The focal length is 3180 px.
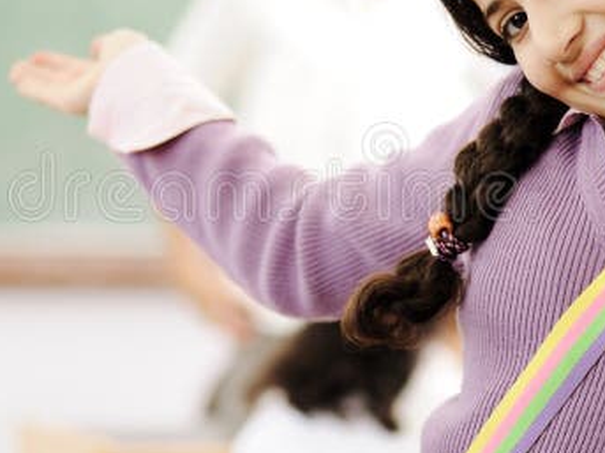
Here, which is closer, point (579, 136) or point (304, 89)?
point (579, 136)

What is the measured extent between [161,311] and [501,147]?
4193 mm

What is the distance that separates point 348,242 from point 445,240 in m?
0.18

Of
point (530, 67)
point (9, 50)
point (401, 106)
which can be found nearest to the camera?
point (530, 67)

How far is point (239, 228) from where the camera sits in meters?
2.38

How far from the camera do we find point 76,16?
6.30 m

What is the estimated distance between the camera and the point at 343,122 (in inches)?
209

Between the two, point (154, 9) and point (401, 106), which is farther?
point (154, 9)

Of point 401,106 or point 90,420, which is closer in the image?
point 401,106

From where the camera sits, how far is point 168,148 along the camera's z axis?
7.94 ft

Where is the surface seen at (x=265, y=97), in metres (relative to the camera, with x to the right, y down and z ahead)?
(-0.06, -0.22, 5.40)

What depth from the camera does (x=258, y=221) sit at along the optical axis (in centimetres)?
237

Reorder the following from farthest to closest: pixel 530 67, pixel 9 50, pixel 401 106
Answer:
pixel 9 50 > pixel 401 106 > pixel 530 67

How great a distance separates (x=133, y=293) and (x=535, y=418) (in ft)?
14.2

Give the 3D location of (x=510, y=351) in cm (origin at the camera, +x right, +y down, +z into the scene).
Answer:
(14, 8, 208)

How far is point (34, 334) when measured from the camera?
6243 mm

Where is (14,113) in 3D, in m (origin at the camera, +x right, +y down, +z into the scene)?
(-0.57, -0.22, 6.28)

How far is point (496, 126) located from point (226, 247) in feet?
0.94

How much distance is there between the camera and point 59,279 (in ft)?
20.3

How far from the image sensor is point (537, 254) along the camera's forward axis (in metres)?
2.09

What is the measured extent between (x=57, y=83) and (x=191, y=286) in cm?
287

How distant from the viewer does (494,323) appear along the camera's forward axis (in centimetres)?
212

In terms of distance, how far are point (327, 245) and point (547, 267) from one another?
29cm
